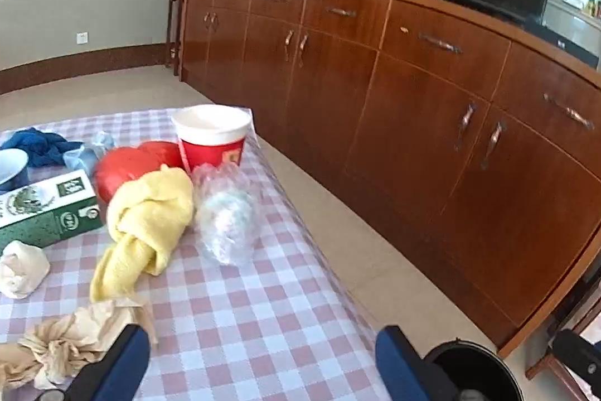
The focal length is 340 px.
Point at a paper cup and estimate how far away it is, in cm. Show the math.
Pixel: (211, 131)
Opposite edges: (178, 141), (248, 130)
Span in pixels = sqrt((248 - 178)^2 + (141 - 130)^2) = 71 px
True span: about 6.5 cm
Depth = focal length * true span / span in pixels = 340 * 6.5 / 71 = 31.1 cm
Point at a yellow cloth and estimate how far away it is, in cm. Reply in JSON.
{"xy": [151, 209], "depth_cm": 24.8}
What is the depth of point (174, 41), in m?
2.089
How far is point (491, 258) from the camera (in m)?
0.743
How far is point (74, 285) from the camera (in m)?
0.240
